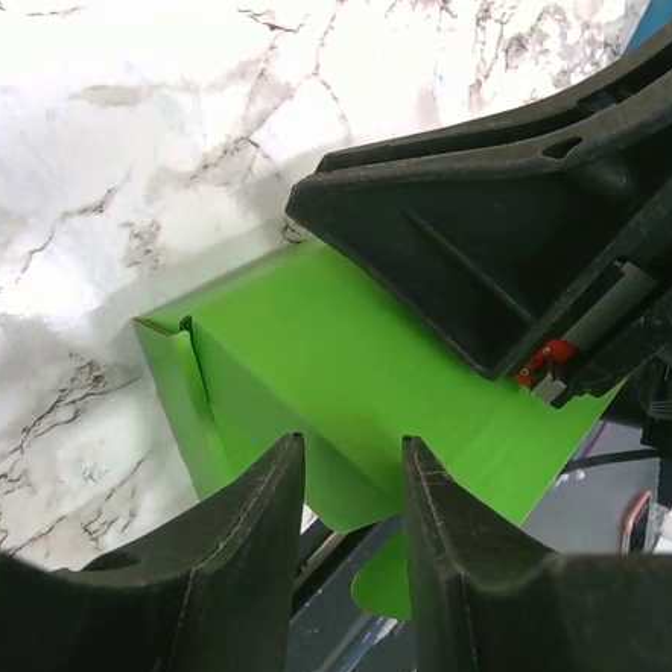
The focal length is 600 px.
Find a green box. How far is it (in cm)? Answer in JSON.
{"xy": [292, 342], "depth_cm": 17.1}
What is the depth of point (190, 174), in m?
0.184
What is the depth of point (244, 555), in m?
0.077
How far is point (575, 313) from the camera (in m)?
0.157
